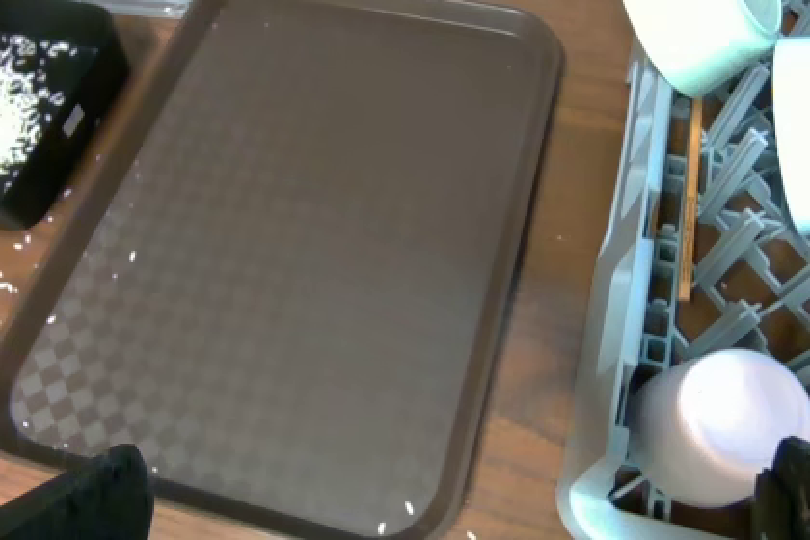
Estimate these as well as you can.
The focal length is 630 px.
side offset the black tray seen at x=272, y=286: left 11.4 cm
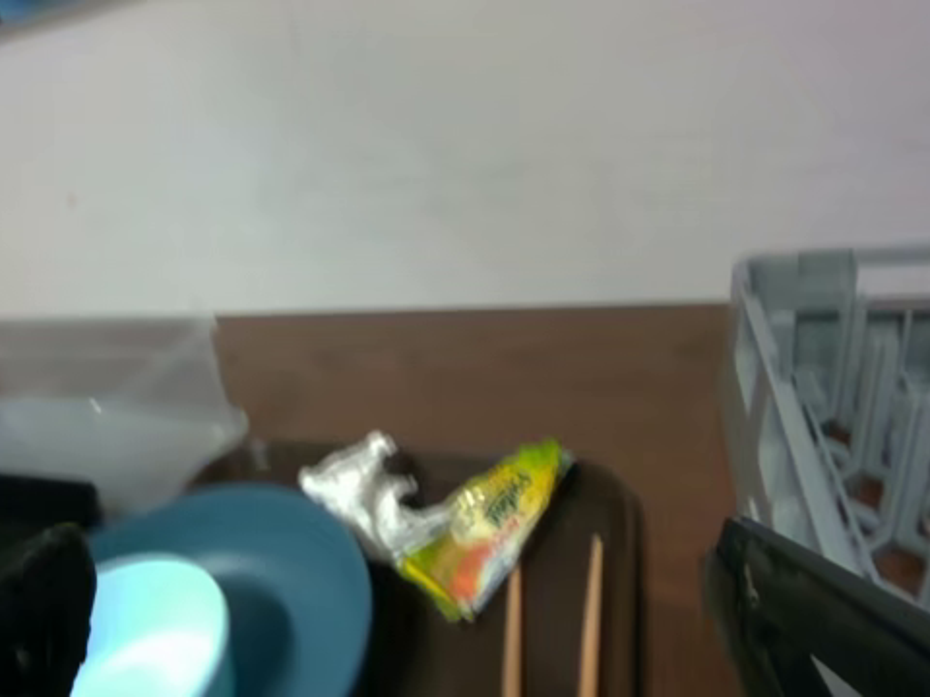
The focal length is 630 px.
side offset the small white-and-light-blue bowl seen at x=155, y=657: left 12.2 cm
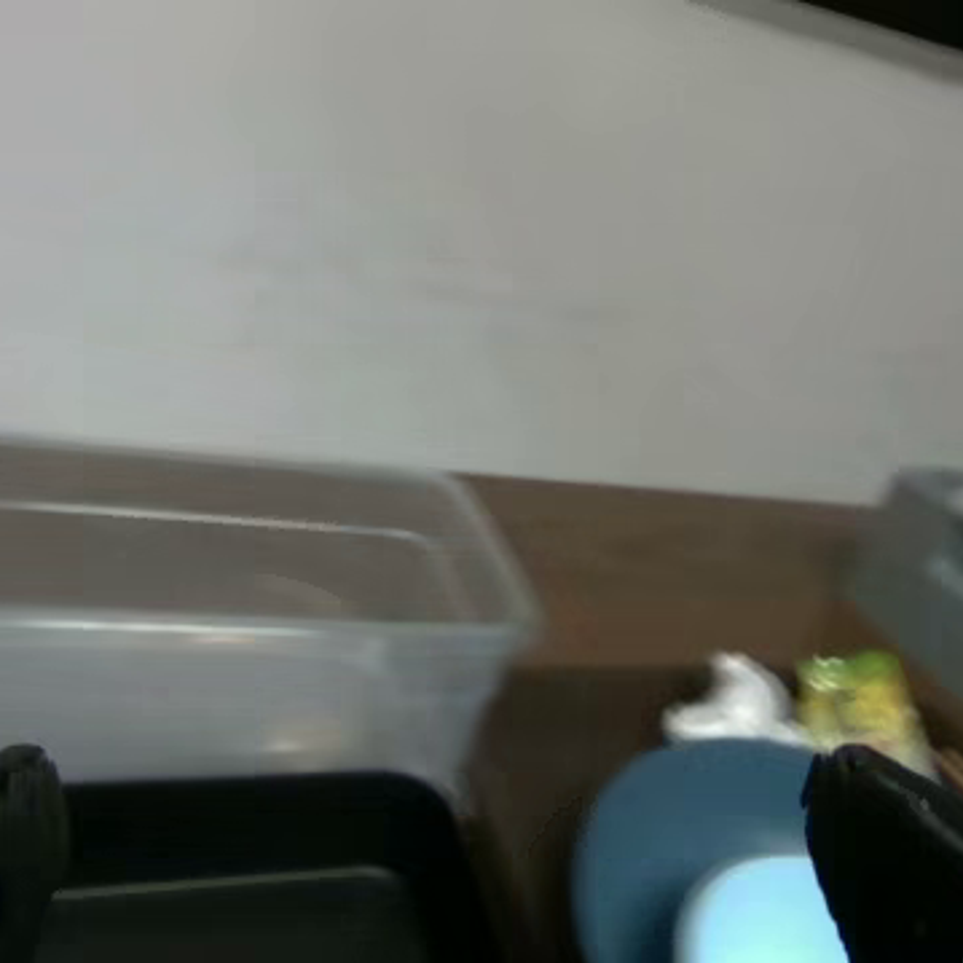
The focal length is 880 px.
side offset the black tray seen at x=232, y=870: left 7.1 cm
